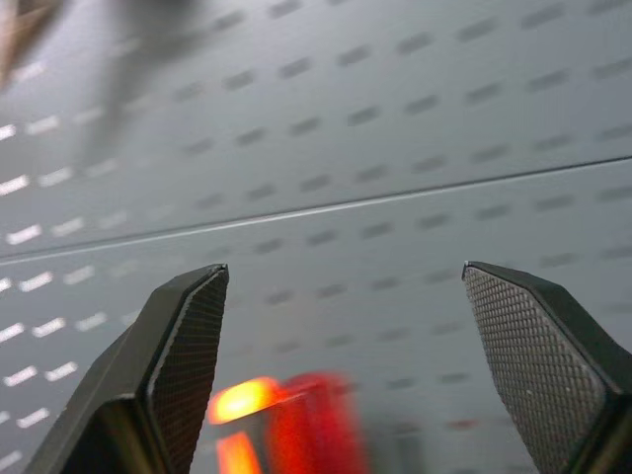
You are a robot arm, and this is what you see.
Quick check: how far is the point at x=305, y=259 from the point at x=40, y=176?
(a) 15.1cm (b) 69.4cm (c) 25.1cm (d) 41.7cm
a
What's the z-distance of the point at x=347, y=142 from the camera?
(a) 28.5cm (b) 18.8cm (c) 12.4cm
b
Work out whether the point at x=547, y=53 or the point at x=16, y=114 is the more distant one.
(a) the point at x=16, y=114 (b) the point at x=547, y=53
a
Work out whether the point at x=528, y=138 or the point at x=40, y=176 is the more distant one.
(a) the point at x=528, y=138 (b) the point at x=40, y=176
b
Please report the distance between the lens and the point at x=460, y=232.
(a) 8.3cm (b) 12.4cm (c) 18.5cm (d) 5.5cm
c
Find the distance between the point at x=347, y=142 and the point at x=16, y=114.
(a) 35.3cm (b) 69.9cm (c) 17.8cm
c
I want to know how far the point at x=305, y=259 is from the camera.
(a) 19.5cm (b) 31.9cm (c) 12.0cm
a
